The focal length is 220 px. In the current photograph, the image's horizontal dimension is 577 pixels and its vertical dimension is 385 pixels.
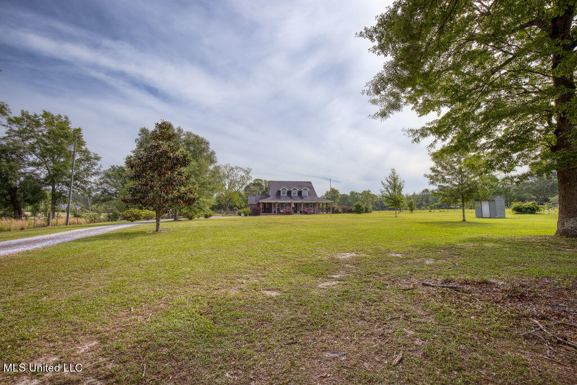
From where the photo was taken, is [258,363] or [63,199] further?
[63,199]

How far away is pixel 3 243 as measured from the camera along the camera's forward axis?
363 inches

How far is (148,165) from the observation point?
479 inches

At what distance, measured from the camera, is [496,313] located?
9.67 feet

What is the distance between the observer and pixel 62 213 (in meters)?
27.7

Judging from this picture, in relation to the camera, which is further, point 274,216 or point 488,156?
point 274,216

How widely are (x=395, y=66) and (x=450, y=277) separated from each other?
6446mm

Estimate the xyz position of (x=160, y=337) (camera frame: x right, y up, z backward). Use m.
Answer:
(-1.50, -1.70, -2.57)

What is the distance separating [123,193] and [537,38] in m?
48.0

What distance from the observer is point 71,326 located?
9.34ft

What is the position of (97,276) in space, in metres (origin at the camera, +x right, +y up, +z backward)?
(-4.22, -1.85, -4.85)

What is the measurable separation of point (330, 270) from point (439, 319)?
2485 millimetres

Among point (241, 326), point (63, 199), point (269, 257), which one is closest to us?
point (241, 326)

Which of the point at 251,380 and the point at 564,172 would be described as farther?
the point at 564,172

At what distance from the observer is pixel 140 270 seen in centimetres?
525

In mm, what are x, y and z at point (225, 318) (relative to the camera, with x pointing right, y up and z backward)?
(-851, -1702, -2973)

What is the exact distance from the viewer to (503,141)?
778cm

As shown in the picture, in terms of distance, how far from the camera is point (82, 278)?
4703 mm

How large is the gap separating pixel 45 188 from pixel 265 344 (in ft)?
113

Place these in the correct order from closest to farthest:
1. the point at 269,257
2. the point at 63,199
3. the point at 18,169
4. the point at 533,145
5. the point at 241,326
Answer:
the point at 241,326 → the point at 269,257 → the point at 533,145 → the point at 18,169 → the point at 63,199

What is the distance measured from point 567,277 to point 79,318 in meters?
8.25

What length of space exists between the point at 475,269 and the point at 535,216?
31296mm

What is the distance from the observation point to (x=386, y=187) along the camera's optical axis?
129 ft
